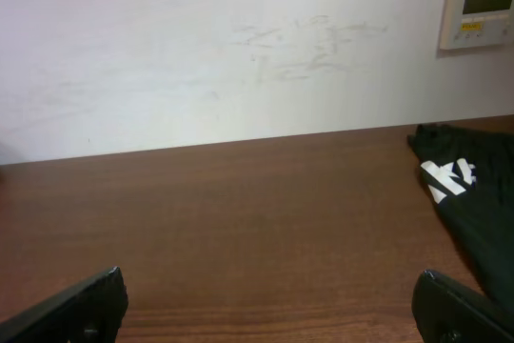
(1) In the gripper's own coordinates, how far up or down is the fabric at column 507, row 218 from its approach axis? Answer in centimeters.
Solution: Down: 12.5 cm.
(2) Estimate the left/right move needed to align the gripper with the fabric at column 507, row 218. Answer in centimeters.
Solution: Right: 27.3 cm.
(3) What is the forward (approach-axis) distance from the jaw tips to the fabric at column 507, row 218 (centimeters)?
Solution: 22.7 cm.
